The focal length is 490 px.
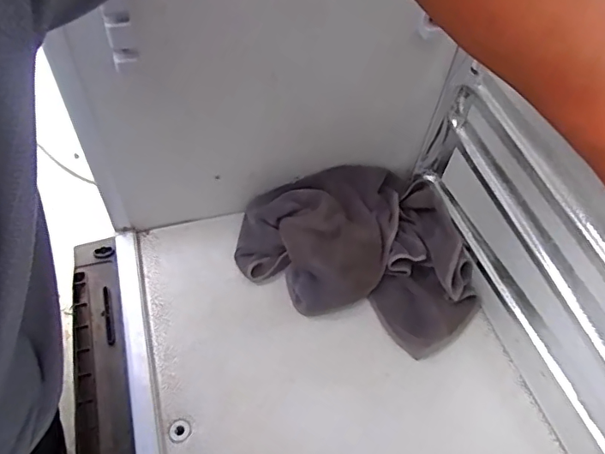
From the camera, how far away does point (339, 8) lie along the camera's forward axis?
452 millimetres

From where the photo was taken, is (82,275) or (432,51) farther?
(82,275)

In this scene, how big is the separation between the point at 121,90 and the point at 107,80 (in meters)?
0.02

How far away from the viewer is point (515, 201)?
19.56 inches

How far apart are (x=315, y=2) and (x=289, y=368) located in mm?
371

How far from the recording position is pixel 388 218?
61.9 centimetres

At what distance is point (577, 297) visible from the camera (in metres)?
0.44

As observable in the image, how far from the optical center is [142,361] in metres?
0.52

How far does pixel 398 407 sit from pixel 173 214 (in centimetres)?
34.8

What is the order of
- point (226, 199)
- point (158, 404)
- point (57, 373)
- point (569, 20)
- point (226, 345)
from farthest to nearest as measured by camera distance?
point (226, 199)
point (226, 345)
point (158, 404)
point (57, 373)
point (569, 20)

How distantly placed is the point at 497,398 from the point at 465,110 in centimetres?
31.4

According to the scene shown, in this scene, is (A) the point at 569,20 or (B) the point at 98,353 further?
(B) the point at 98,353

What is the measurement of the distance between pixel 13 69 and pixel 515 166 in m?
0.43

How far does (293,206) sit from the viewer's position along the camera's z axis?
59.1cm

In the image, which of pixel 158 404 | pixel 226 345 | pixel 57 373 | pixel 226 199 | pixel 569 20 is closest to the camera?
pixel 569 20

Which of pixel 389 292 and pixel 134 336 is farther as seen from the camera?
pixel 389 292

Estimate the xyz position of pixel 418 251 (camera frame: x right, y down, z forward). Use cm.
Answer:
(14.0, 2.9, 59.3)

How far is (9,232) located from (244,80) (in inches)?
12.05

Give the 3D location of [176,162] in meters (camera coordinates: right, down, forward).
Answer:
(-0.145, -0.074, 0.565)

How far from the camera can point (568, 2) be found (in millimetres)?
243

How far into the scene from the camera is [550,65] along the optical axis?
0.26 m

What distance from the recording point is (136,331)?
0.54 meters

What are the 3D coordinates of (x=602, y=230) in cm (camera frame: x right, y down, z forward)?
(24.4, 0.3, 40.0)
